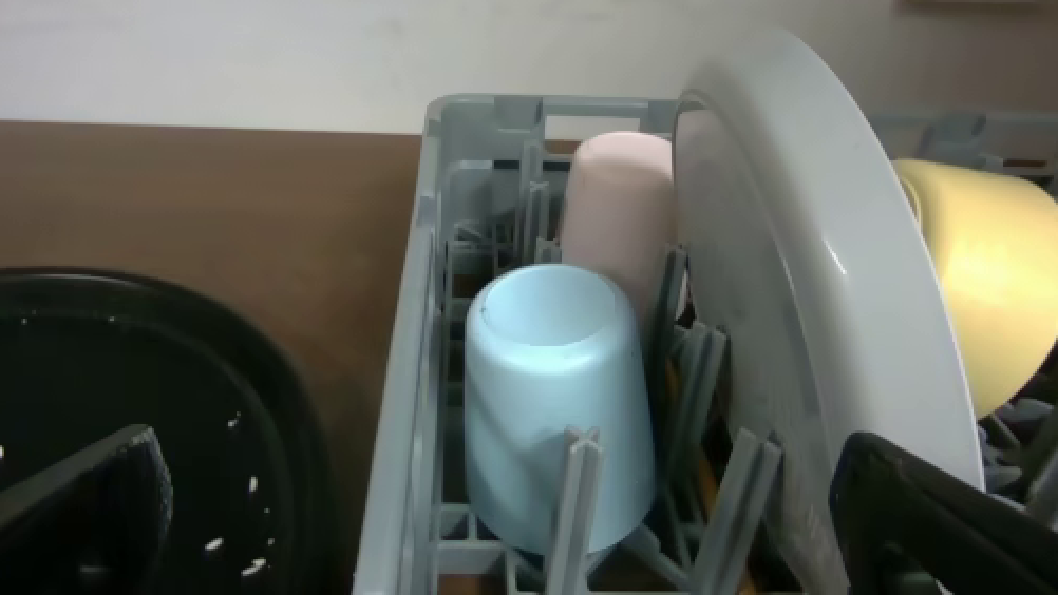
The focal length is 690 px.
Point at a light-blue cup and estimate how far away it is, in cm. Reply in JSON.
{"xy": [554, 376], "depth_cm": 20.8}
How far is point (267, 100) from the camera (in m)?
0.61
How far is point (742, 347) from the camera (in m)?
0.21
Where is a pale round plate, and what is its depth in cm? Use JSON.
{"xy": [814, 279], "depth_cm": 14.3}
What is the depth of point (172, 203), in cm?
50.0
